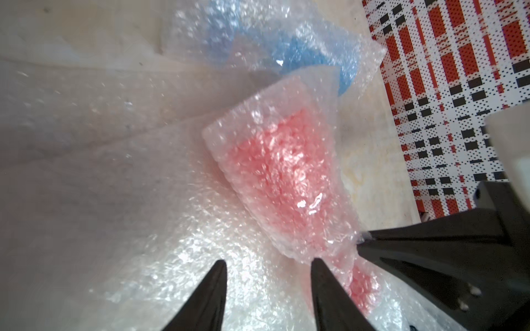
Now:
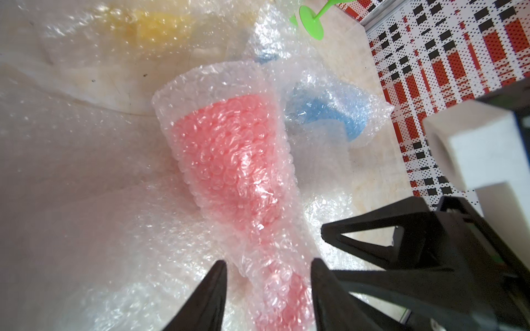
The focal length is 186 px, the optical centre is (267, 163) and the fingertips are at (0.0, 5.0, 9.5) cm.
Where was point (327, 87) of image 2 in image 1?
[306, 19]
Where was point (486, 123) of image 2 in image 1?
out of view
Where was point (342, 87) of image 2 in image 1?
[325, 22]
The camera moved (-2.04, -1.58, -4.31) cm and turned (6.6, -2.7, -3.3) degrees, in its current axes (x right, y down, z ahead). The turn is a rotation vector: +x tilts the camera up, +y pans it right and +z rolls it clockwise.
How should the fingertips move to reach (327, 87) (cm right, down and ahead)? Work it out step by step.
Match in image 1: (306, 19)
Lens distortion: small
Without the rotation = (306, 19) rotated by (-6.6, 2.7, 3.3) degrees = (319, 52)
Parallax in y = 52 - 87 = -35 px
Pixels from centre = 52 - 163 = -111 px
Depth = (focal length * move down - pixels from centre * move ahead) / parallax = (186 * (-1.58) - (-111) * (-4.31)) / (-35) = (-293.88 - 478.41) / (-35) = -772.29 / (-35) = 22.1 cm
Right of the camera: about 7.1 cm
Down from the camera: about -8.4 cm
From the fingertips = (right, down, depth) - fingertips = (7.1, -8.4, 22.1) - (0.0, 5.0, 9.5) = (7.1, -13.4, 12.6) cm
Between the fingers? no
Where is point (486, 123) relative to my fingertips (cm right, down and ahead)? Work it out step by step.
Match in image 1: out of view, so can't triangulate
Depth: about 7.8 cm
Right of the camera = (x - centre x) * depth / focal length = (486 - 267) * 7.8 / 186 = 9.2 cm
Down from the camera = (y - centre y) * depth / focal length = (123 - 163) * 7.8 / 186 = -1.7 cm
From the fingertips = (right, down, depth) - fingertips = (9.2, -1.7, 7.8) - (0.0, 5.0, 9.5) = (9.2, -6.7, -1.7) cm
Between the fingers? no
